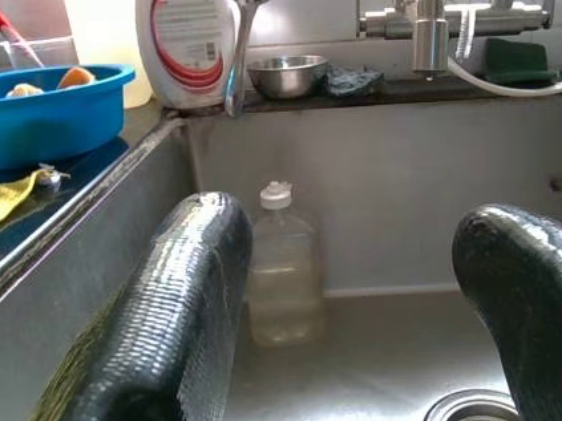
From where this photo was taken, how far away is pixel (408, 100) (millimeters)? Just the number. 517
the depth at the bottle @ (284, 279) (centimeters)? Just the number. 53.3
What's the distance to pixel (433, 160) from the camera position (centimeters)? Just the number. 53.8
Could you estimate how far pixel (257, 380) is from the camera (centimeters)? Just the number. 50.8
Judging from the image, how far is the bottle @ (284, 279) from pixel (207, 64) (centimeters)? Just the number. 22.4
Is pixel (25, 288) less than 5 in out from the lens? no
